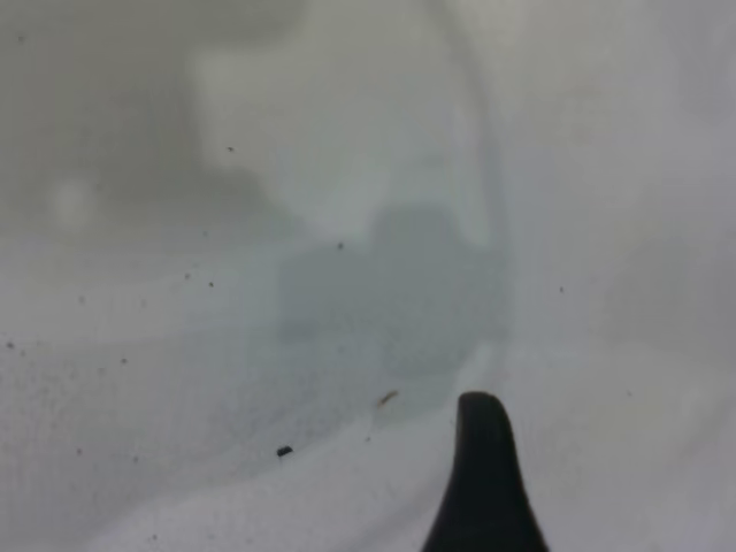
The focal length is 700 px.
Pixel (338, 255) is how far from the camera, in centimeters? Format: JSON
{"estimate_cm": 16.1}
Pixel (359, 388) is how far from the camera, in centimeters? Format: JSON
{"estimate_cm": 17.5}
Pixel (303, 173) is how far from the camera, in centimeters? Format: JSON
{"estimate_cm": 15.1}
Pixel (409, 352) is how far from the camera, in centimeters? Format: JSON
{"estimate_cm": 17.8}
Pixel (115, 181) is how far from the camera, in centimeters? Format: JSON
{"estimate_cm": 13.6}
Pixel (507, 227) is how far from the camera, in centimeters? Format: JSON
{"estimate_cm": 17.9}
